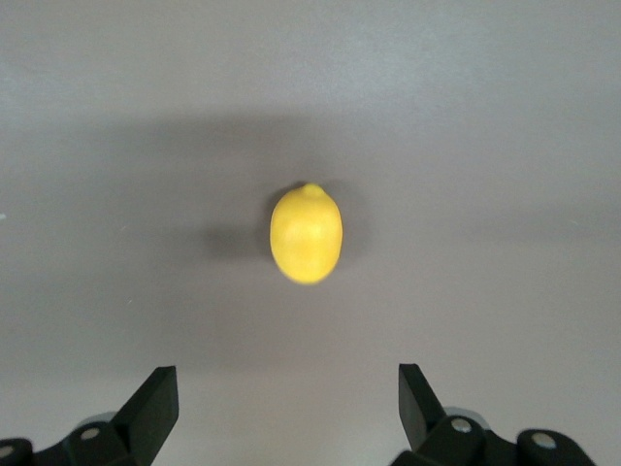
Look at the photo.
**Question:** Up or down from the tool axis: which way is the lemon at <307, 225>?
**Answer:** up

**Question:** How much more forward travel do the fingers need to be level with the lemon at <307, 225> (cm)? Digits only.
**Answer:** 15.2

